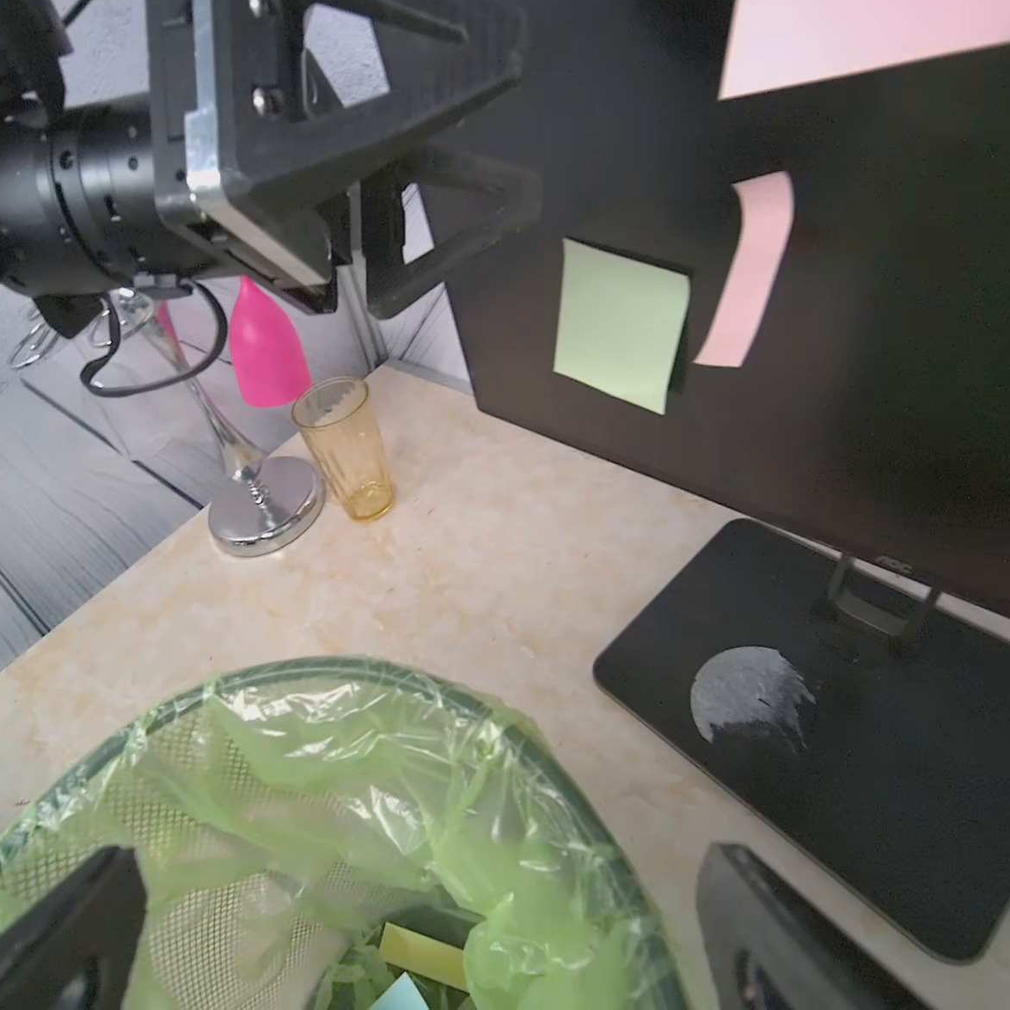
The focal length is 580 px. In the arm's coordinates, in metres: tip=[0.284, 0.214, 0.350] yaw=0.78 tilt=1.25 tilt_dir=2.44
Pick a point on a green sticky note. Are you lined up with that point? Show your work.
Green sticky note: pixel (619, 321)
Spot straight below the gripper: (524, 983)
Gap right in the picture ≈ 0.086 m
Gap up in the picture ≈ 0.256 m
Picture right, in the arm's axes = (cos(yaw), sin(yaw)) = (cos(0.78), sin(0.78)) = (0.711, 0.703)
Picture up, in the arm's axes = (-sin(yaw), cos(yaw)) = (-0.703, 0.711)
Move = gap right × picture right + gap up × picture up = 0.086 × (0.711, 0.703) + 0.256 × (-0.703, 0.711) = (-0.119, 0.242) m
Goal = tip + move = (0.284, 0.214) + (-0.119, 0.242) = (0.165, 0.456) m
Length of the move = √((-0.119)² + 0.242²) = 0.270 m
Lined up (within 0.02 m)? 0.270 ≥ 0.02, so no
